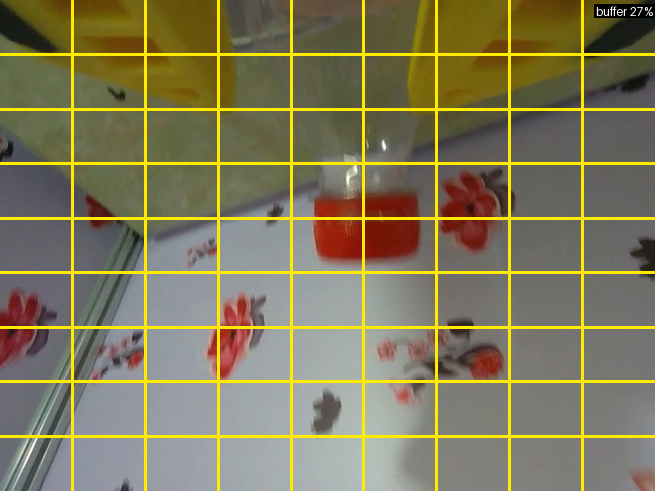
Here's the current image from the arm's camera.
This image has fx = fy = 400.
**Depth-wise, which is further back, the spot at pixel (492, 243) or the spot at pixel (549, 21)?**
spot at pixel (492, 243)

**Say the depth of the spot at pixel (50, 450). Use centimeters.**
54.1

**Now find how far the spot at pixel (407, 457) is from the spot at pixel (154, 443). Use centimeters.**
31.4

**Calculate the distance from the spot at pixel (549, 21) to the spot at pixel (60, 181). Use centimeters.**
79.2

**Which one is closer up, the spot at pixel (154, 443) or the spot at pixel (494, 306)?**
spot at pixel (494, 306)

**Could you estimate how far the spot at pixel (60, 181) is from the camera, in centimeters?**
67.7

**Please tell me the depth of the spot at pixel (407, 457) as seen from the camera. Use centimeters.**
35.0

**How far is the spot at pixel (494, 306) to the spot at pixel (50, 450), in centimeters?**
60.1

